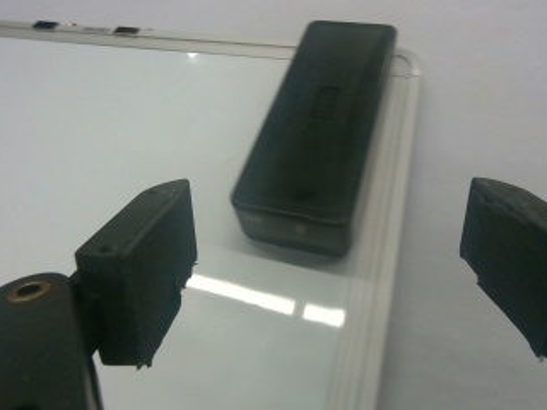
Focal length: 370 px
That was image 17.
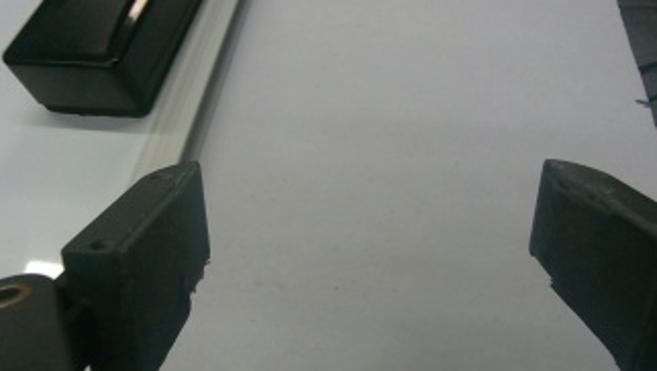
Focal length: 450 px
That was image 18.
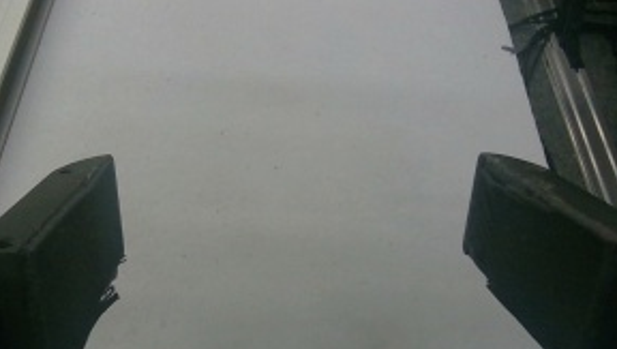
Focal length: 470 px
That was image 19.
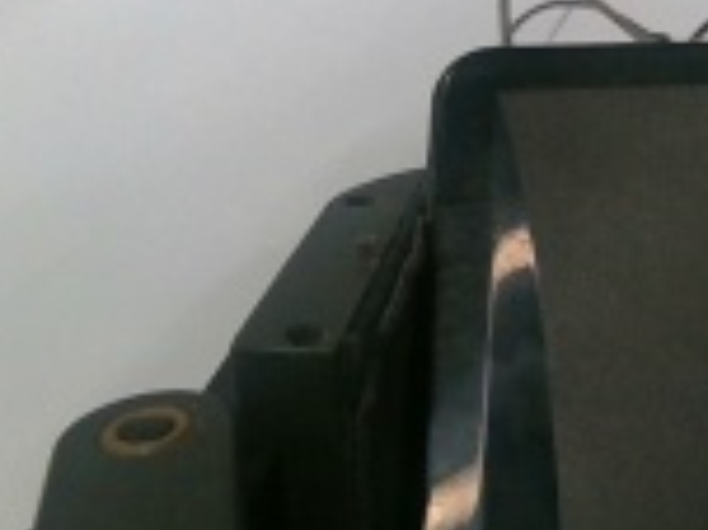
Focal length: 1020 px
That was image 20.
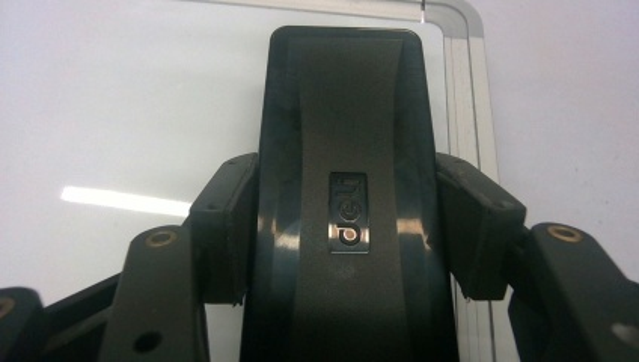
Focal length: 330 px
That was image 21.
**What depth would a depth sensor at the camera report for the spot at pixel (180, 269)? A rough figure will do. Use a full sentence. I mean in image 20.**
Relative to the camera, the spot at pixel (180, 269) sits at a depth of 14 cm.

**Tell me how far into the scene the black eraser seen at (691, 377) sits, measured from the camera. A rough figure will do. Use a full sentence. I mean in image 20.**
The black eraser seen at (691, 377) lies at roughly 8 cm from the camera.

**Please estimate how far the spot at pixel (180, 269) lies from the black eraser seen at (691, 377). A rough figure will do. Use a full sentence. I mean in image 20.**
A string stretched from the spot at pixel (180, 269) to the black eraser seen at (691, 377) would measure 8 cm.

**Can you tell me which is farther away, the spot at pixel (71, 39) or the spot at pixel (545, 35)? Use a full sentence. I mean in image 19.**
Between the spot at pixel (71, 39) and the spot at pixel (545, 35), the one lying at greater depth is the spot at pixel (545, 35).

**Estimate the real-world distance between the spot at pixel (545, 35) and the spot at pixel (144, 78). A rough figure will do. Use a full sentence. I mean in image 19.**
Taking depth into account, the spot at pixel (545, 35) and the spot at pixel (144, 78) are 128 cm apart.

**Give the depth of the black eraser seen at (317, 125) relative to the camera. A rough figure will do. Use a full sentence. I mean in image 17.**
The black eraser seen at (317, 125) is at a depth of 17 cm.

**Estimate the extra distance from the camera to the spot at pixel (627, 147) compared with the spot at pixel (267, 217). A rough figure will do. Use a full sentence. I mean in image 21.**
The range offset of the spot at pixel (627, 147) beyond the spot at pixel (267, 217) is 6 cm.

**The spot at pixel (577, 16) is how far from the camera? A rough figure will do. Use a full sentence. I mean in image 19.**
The range from the camera to the spot at pixel (577, 16) is 118 cm.

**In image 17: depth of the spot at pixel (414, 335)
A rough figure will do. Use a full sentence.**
The estimated depth of the spot at pixel (414, 335) from the camera is 14 cm.

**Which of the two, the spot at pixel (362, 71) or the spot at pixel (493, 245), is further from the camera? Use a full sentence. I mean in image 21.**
Between the spot at pixel (362, 71) and the spot at pixel (493, 245), the one lying at greater depth is the spot at pixel (362, 71).

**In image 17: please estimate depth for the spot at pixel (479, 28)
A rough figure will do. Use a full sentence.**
The range from the camera to the spot at pixel (479, 28) is 24 cm.

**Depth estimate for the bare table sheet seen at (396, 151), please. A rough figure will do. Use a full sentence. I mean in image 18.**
Looking through the camera, the bare table sheet seen at (396, 151) is about 18 cm away.

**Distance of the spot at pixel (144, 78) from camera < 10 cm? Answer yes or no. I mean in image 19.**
no

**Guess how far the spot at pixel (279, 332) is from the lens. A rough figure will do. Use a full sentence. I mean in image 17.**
From the look of it, the spot at pixel (279, 332) is 15 cm from the camera.

